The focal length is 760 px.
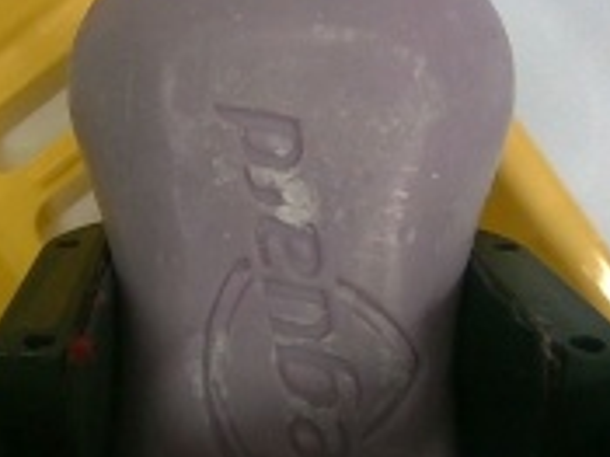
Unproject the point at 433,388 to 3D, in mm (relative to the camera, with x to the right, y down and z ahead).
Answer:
(14, 18, 84)

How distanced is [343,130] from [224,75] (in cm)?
1.3

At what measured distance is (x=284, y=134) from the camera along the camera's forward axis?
0.078 metres

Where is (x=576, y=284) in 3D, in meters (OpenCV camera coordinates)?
(0.036, 0.008, 0.108)

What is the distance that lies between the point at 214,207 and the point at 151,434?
25 millimetres

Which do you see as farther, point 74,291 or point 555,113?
point 555,113

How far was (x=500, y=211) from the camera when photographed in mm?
103

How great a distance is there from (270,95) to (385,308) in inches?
0.98

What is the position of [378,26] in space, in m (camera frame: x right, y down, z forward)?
(0.007, -0.020, 0.079)

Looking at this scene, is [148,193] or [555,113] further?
[555,113]

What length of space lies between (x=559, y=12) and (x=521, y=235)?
5.5 cm

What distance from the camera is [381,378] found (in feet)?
0.261

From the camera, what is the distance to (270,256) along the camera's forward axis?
7.8 centimetres

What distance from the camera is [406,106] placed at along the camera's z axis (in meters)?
0.080

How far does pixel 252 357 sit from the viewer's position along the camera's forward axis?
0.077 meters

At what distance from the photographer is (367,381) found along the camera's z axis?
7.9 cm

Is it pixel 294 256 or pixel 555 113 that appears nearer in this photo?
pixel 294 256

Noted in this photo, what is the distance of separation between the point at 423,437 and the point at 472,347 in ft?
0.039

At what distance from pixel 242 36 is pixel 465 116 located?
0.025m

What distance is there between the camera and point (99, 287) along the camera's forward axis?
82 millimetres

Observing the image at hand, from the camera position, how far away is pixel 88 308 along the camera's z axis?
0.077m
